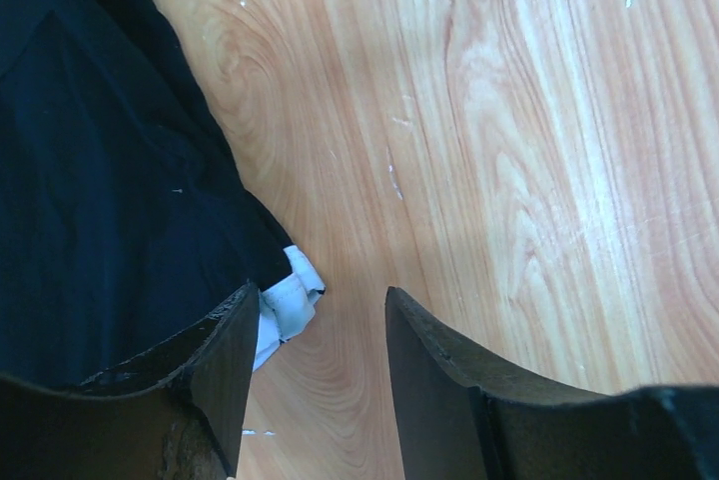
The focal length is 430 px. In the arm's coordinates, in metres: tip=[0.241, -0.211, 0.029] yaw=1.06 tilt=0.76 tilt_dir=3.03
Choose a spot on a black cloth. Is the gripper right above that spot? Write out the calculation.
Black cloth: at (87, 229)
Spot straight below the gripper: (341, 279)
Error right in the picture ≈ -0.115 m
Error up in the picture ≈ 0.013 m
Picture right, in the arm's axes = (cos(yaw), sin(yaw)) = (cos(1.06), sin(1.06)) = (0.489, 0.872)
Picture up, in the arm's axes = (-sin(yaw), cos(yaw)) = (-0.872, 0.489)
Move = error right × picture right + error up × picture up = -0.115 × (0.489, 0.872) + 0.013 × (-0.872, 0.489) = (-0.068, -0.094) m
Goal = tip + move = (0.241, -0.211) + (-0.068, -0.094) = (0.173, -0.305) m
Length of the move = √((-0.068)² + (-0.094)²) = 0.116 m
Lined up (within 0.02 m)? 0.116 ≥ 0.02, so no
